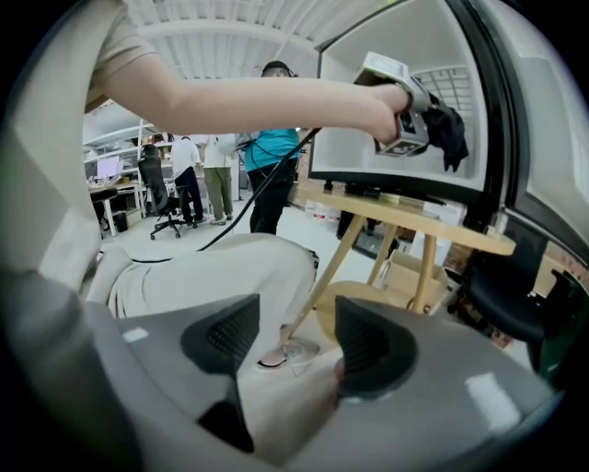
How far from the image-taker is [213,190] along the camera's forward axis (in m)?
1.855

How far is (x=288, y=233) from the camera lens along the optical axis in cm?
205.8

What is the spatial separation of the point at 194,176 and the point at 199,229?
0.816m

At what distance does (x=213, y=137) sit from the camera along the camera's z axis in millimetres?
1565

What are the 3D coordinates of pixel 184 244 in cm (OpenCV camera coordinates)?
(-134.6, 17.5, 142.2)

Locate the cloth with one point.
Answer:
(449,128)

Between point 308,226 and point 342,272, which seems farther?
point 308,226

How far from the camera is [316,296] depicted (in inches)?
18.78

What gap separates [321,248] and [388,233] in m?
1.228

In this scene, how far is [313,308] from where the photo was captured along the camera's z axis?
520 mm

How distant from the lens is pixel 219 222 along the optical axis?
2102mm

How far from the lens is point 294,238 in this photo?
1919mm

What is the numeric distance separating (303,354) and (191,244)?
1631 mm

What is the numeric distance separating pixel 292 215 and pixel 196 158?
207.7 centimetres

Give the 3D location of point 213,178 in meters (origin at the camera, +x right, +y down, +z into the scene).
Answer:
(-1.195, -0.757, 1.780)

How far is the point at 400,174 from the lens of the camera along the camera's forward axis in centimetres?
18.5

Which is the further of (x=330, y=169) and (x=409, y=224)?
(x=330, y=169)

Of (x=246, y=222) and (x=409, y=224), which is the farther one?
(x=246, y=222)
